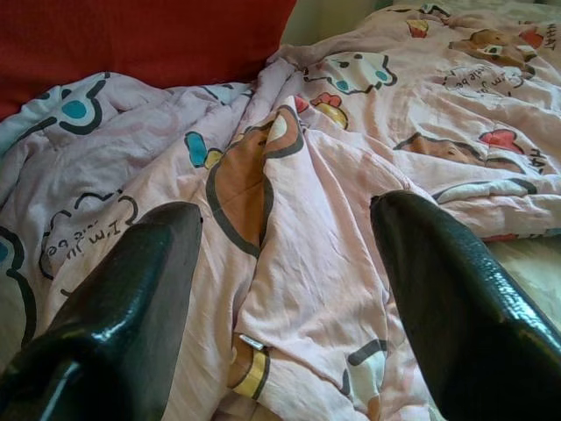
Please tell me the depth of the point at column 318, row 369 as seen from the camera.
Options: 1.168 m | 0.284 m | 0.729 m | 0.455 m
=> 0.284 m
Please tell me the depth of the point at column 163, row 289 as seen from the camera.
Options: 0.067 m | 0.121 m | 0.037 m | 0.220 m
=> 0.067 m
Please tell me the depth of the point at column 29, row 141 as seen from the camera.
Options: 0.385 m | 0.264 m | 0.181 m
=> 0.385 m
